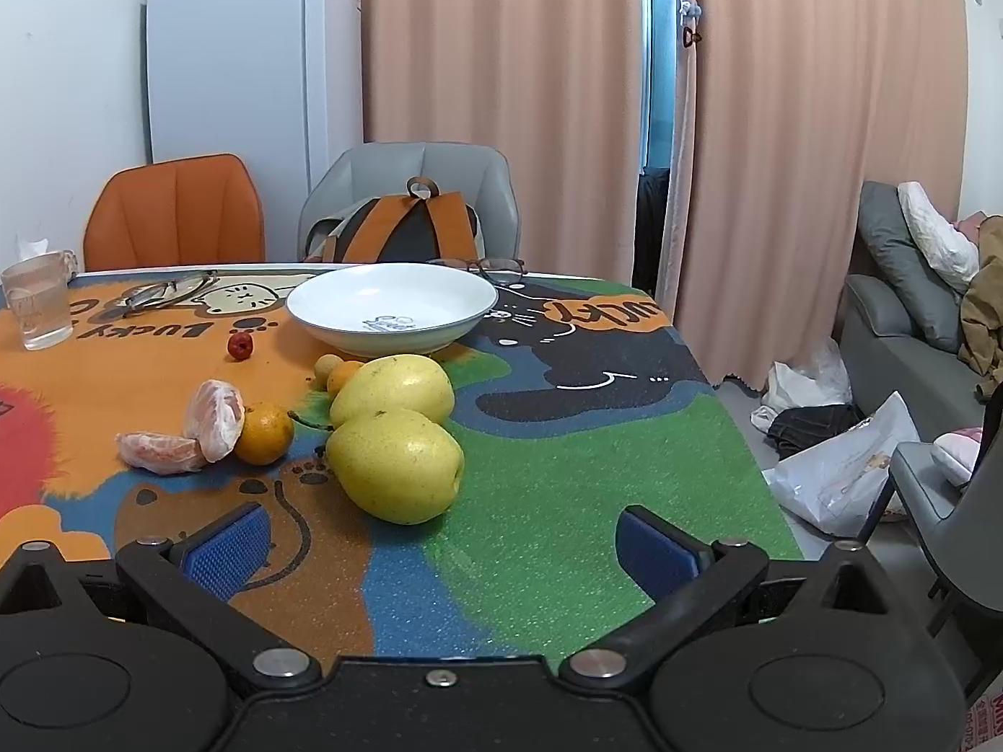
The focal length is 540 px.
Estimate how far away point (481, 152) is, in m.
1.041
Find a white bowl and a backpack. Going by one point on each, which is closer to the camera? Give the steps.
White bowl: pixel (371, 311), depth ≈ 55.5 cm
Backpack: pixel (408, 226), depth ≈ 98.6 cm
Depths: 55.5 < 98.6
Answer: white bowl
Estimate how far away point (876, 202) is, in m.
1.470
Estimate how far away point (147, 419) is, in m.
0.381
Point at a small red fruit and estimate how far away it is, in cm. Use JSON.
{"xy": [239, 347], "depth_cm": 46.5}
